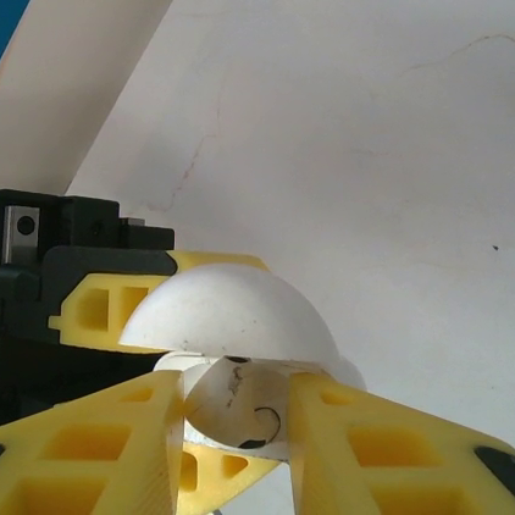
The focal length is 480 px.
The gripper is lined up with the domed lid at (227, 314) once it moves 0.2 cm left and 2.0 cm up.
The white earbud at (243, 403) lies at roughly 8.9 cm from the camera.
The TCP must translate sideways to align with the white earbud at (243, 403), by 0.1 cm right.
